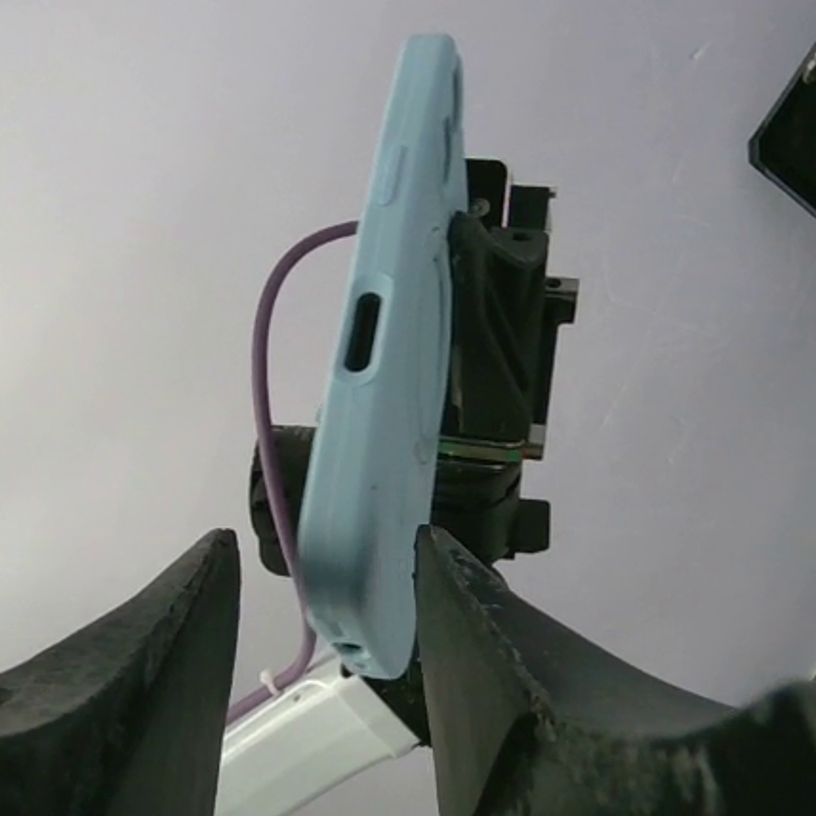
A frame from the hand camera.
How much left-right adjustment before the fingers are lined up with the light-blue phone case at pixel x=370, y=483 in cm? Digits only. Count left as positive. -0.8
distance camera the light-blue phone case
Measure in cm. Digits only. 15.0
